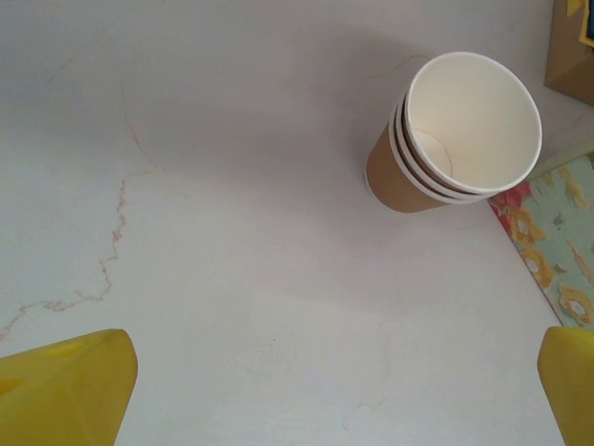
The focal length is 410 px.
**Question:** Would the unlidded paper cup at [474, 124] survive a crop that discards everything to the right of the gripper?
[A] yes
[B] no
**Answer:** B

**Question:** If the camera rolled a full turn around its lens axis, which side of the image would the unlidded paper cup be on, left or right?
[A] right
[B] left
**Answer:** A

